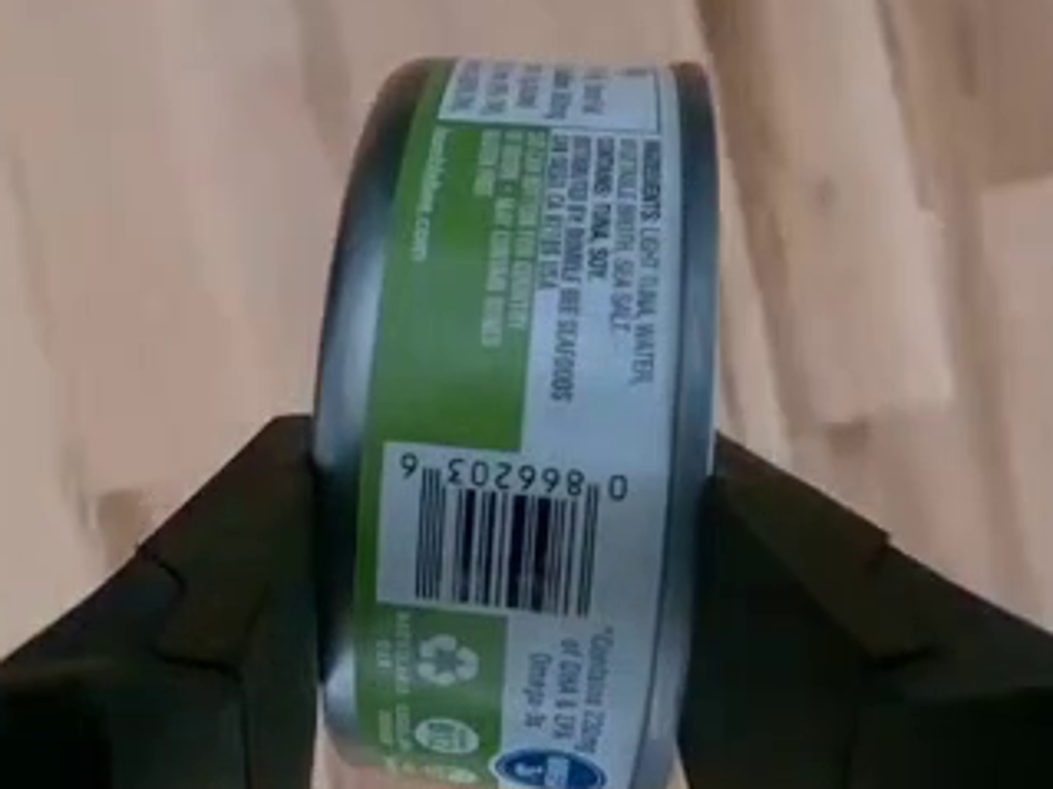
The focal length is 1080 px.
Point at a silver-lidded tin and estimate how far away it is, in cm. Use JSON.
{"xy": [513, 430], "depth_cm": 8.7}
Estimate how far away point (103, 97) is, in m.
0.27
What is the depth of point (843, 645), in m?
0.06
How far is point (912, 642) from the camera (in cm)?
6.2
